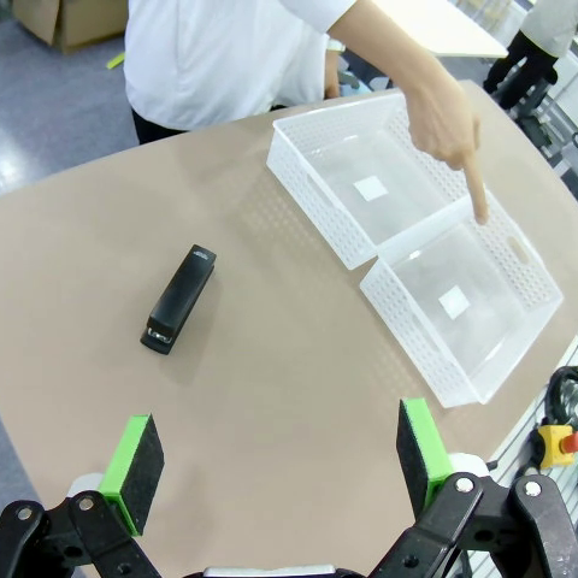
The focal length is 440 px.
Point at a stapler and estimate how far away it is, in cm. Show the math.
Location: (181, 299)
Opposite edges: (151, 350), (204, 248)
Size in the image = √((204 - 151)² + (350 - 248)²) = 115 px
Real size ≈ 12.0 cm
Distance = focal length · real size / size in the image = 440 · 12.0 / 115 = 45.9 cm
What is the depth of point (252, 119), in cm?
62.9
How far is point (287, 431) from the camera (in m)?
0.44
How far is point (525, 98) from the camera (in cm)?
259.4
